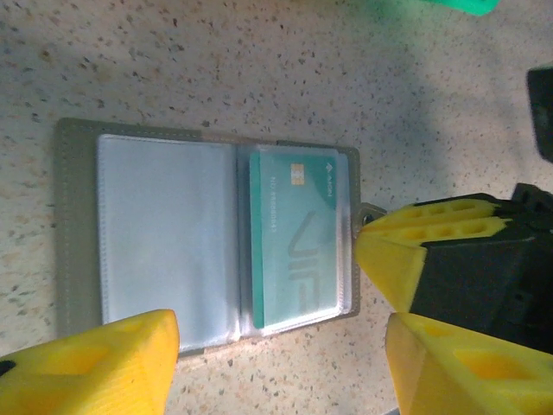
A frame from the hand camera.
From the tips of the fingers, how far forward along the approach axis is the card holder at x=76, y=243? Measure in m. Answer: The fingertips would draw even with the card holder at x=76, y=243 after a forward move of 0.043 metres.
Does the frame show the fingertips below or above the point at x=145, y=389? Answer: In the frame, the fingertips are above the point at x=145, y=389.
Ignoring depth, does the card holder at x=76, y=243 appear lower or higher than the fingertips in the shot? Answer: The card holder at x=76, y=243 is higher in the shot.
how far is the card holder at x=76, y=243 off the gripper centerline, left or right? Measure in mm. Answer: The side-to-side move that centers the gripper on the card holder at x=76, y=243 is 81 millimetres left.
